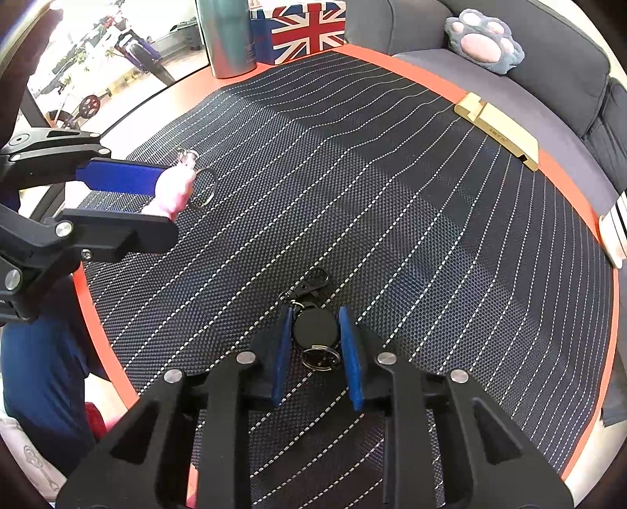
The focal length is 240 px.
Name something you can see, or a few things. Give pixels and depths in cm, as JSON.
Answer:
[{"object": "black round retractable key reel", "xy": [316, 329], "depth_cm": 11.5}]

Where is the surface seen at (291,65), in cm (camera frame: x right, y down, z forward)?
(-3.1, -26.6, 26.4)

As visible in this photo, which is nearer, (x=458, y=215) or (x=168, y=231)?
(x=168, y=231)

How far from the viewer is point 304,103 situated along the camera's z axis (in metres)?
0.21

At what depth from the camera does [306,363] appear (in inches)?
4.44

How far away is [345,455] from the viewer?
96 millimetres

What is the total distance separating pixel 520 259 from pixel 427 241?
95mm

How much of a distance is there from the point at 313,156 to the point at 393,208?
0.236 feet

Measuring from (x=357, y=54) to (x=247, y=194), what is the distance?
33.5 centimetres

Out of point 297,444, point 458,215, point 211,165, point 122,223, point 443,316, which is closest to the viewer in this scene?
point 122,223

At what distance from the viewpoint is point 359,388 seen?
6.8 cm

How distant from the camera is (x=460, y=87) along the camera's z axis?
0.34m

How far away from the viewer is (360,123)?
0.20 meters

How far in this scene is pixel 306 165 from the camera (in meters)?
0.17

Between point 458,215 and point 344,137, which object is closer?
point 458,215

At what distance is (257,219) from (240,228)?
13 millimetres

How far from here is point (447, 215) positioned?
147 millimetres

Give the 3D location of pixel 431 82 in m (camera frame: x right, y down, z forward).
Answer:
(0.174, -0.254, 0.258)
